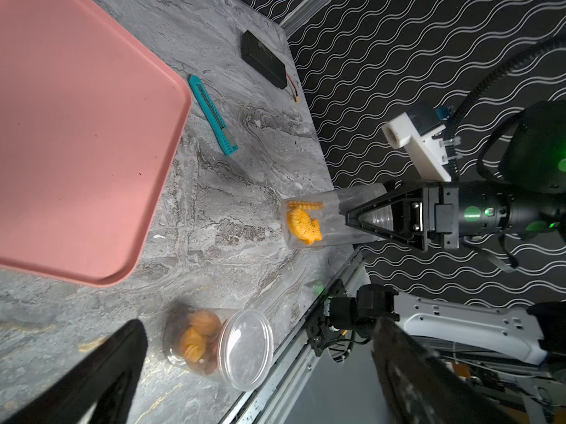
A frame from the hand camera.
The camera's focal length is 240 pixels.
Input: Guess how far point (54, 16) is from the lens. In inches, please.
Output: 9.5 inches
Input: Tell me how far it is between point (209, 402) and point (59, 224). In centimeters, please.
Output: 26.6 centimeters
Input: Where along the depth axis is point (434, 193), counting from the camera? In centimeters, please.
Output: 25.9 centimeters
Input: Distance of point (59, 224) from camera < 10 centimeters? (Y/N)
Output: N
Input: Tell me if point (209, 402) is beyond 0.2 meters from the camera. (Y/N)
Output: Y
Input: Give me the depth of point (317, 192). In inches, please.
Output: 26.2 inches
